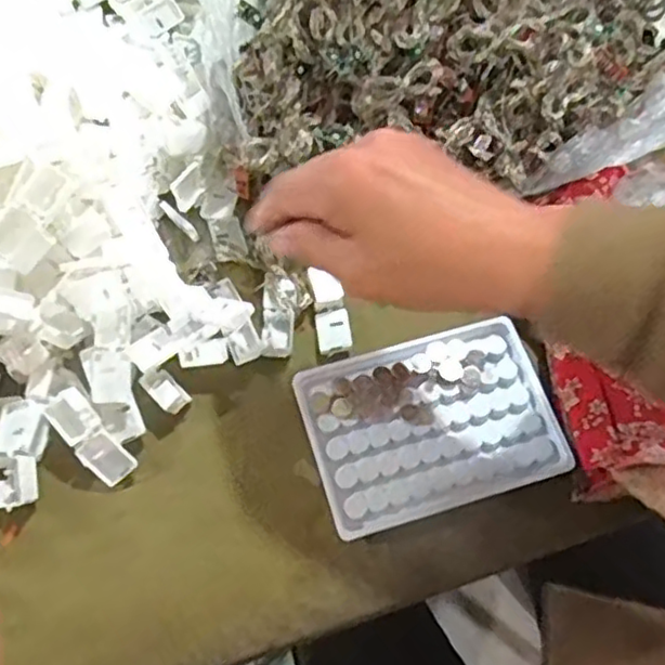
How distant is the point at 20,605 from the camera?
36.0 cm

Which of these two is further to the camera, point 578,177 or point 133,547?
point 578,177

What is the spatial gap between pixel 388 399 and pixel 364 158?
0.478ft

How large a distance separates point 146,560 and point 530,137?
0.319m

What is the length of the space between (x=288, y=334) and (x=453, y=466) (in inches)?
4.69

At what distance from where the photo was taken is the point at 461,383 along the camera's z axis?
39.3cm

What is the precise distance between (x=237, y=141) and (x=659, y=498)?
303mm

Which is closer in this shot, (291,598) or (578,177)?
(291,598)

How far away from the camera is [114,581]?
14.35 inches

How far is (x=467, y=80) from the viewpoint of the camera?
15.95 inches

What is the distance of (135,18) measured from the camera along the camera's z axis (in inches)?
19.68

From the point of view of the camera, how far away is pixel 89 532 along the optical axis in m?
0.372

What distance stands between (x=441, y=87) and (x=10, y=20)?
0.290m

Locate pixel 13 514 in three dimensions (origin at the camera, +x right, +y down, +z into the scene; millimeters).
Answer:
(-165, 95, 373)

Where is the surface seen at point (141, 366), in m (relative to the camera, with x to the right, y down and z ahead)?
(-0.102, 0.018, 0.383)

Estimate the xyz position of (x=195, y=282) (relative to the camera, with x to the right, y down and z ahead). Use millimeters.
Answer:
(-80, -29, 417)

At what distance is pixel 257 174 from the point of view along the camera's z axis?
1.374 feet

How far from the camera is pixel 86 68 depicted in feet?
1.441

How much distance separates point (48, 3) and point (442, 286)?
1.215 ft

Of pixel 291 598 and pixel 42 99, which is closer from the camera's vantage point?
pixel 291 598

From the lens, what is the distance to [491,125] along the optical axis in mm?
403
